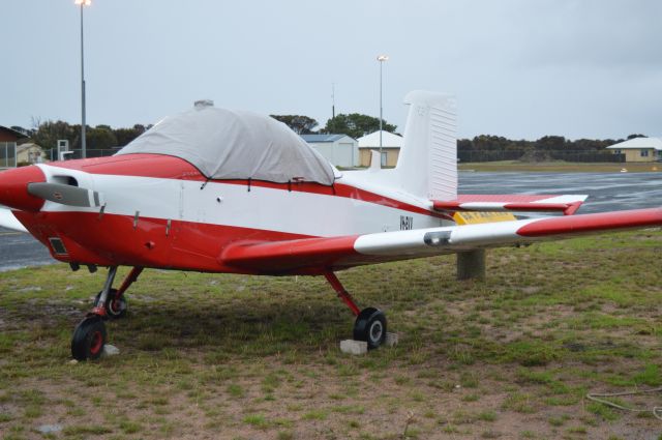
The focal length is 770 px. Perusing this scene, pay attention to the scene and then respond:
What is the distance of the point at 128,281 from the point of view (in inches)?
327

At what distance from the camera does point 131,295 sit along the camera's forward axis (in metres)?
9.79

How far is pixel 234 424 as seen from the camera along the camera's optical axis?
4.83 m

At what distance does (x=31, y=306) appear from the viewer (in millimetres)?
8992

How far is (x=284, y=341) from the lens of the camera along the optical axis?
7.36 meters

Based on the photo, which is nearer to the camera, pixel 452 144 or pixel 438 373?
pixel 438 373

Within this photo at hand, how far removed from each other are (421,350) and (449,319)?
1.50m

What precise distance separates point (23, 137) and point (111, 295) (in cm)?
4382

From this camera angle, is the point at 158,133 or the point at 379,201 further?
the point at 379,201

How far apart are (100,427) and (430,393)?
230cm

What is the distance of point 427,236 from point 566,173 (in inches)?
2038

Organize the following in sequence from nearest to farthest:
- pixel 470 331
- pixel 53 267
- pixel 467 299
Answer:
pixel 470 331 → pixel 467 299 → pixel 53 267

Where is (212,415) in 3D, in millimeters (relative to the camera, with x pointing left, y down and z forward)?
(770, 1272, 5016)

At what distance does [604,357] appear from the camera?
6598mm

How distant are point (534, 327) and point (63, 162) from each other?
4.84 m

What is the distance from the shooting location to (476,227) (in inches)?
248

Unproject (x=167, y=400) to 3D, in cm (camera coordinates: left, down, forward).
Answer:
(113, 124, 532)

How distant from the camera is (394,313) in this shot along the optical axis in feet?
28.8

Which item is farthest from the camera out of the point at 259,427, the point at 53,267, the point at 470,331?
the point at 53,267

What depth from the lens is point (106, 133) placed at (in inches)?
2267

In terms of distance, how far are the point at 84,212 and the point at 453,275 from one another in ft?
21.0

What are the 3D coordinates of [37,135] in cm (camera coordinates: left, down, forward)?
(2520, -729, 6625)

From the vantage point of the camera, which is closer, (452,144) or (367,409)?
(367,409)
